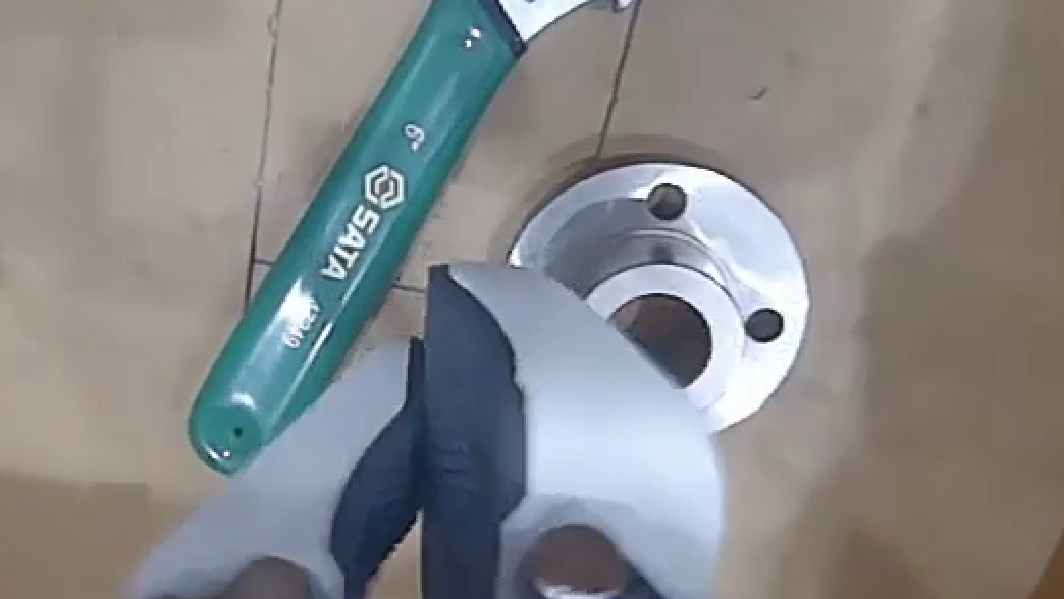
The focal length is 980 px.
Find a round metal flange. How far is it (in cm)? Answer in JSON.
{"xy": [669, 282], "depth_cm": 16.5}
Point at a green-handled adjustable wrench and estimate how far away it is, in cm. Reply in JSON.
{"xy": [435, 123], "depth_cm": 17.4}
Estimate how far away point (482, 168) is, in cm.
18.3
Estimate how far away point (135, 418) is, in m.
0.215
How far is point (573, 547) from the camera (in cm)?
9.0
